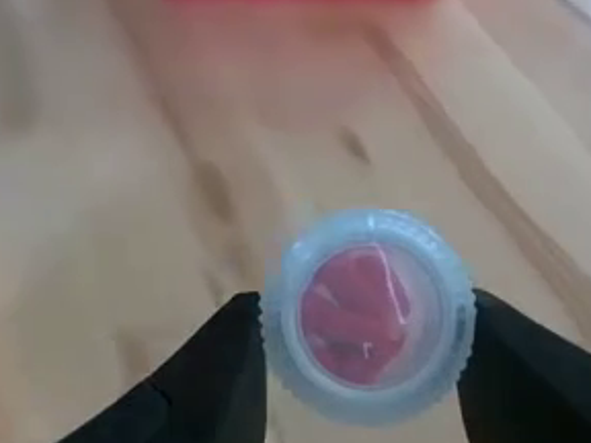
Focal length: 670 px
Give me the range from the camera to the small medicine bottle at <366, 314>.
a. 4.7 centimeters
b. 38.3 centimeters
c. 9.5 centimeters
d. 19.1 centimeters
c
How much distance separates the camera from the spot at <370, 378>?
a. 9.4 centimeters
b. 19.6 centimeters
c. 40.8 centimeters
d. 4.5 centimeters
a
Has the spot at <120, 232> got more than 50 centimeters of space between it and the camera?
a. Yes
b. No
b
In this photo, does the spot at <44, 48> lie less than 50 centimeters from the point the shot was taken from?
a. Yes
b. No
a
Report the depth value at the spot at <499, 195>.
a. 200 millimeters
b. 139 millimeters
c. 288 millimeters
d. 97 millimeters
c
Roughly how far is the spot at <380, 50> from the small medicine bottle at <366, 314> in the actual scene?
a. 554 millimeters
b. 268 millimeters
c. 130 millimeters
b
